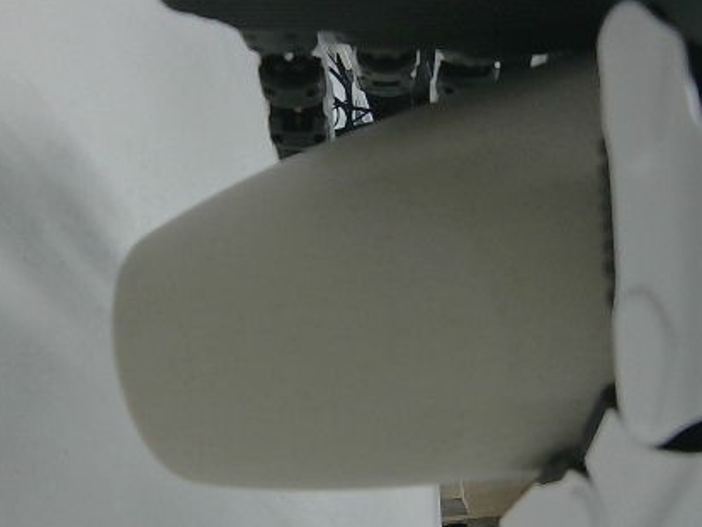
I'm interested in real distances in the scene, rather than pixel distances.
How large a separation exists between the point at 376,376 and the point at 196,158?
264 mm

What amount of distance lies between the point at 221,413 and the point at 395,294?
0.115ft

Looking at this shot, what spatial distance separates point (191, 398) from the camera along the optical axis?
123 mm

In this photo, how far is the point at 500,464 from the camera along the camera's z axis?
106 mm

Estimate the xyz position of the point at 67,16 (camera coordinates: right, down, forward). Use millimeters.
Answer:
(-96, -84, 269)

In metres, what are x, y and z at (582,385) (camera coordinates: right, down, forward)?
(0.029, 0.015, 0.098)

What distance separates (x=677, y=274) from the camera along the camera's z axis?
0.238 feet

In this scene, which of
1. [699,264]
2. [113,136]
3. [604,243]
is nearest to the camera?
[699,264]

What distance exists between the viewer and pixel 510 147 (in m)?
0.10

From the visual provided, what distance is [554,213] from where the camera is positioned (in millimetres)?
96

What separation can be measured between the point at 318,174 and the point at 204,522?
244mm

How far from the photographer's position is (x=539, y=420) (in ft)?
0.33

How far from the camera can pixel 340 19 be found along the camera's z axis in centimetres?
9.3

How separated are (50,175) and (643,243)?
0.688 feet

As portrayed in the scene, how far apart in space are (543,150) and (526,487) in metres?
0.05

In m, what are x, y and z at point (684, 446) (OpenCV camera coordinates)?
(0.034, 0.019, 0.079)

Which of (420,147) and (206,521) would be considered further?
(206,521)

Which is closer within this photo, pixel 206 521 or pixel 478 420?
pixel 478 420

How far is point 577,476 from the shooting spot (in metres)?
0.09

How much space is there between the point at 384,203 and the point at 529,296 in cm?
2.3

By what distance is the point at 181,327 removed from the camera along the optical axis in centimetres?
12.1

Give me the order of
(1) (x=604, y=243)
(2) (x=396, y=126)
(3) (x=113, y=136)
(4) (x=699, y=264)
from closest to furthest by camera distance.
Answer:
1. (4) (x=699, y=264)
2. (1) (x=604, y=243)
3. (2) (x=396, y=126)
4. (3) (x=113, y=136)
